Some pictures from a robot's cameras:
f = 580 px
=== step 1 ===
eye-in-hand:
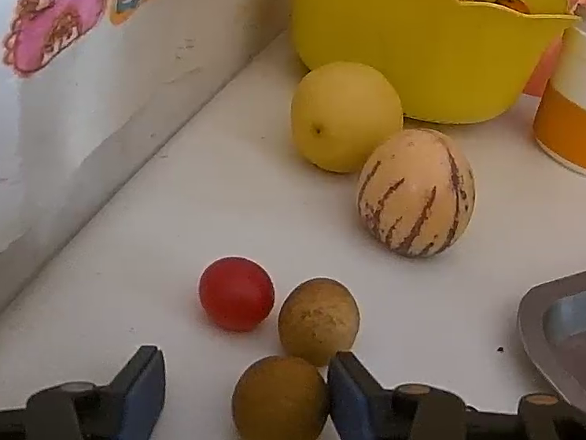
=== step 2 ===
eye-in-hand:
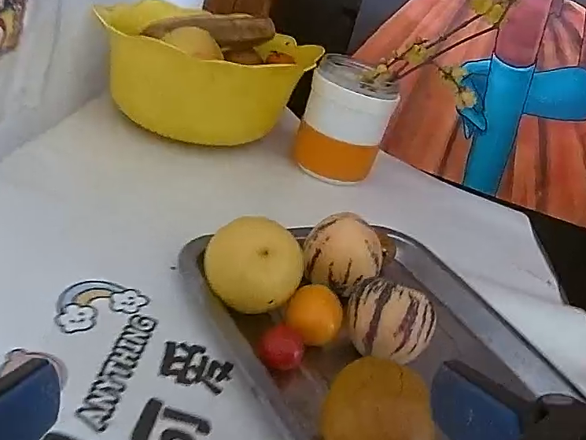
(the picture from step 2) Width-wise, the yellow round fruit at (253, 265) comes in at 5.7 centimetres.
